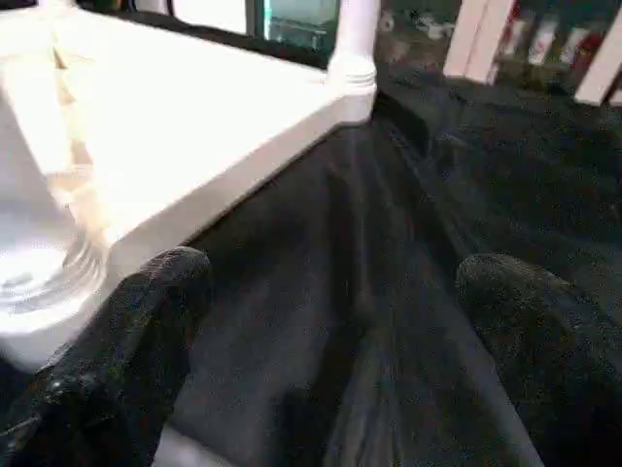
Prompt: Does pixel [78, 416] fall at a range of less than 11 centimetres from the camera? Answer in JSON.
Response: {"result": true}

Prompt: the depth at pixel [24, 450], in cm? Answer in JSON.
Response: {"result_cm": 4.8}

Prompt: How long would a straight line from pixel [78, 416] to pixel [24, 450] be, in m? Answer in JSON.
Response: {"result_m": 0.006}

